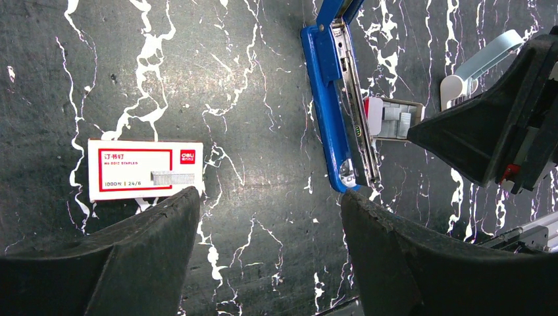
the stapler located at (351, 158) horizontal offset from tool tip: 6.9cm right
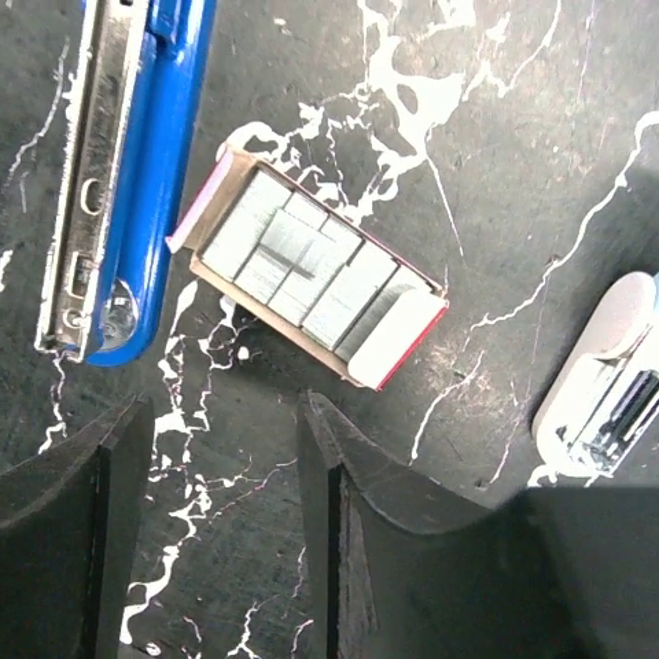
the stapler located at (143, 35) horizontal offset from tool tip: 1.9cm left
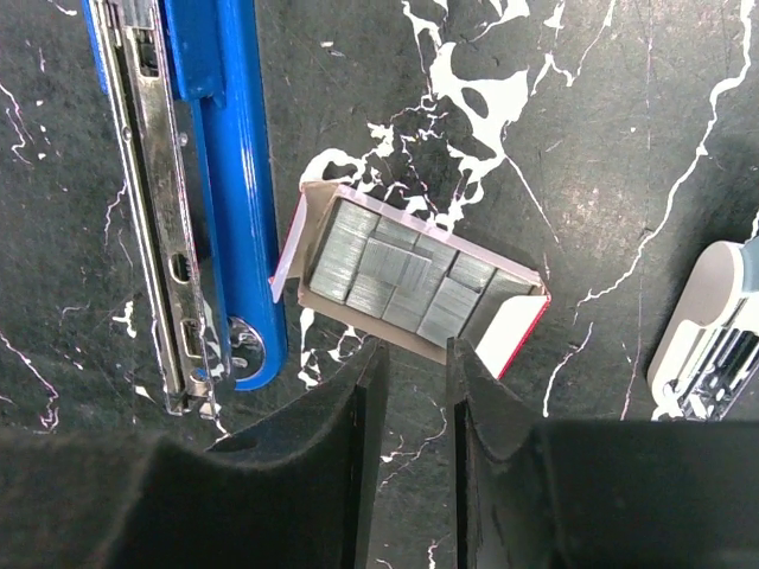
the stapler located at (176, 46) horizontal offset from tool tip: 5.1cm left
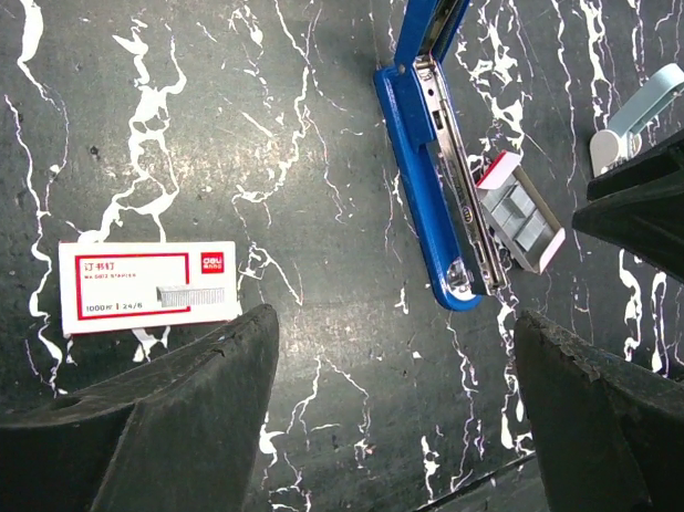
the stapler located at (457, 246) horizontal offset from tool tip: 3.5cm right
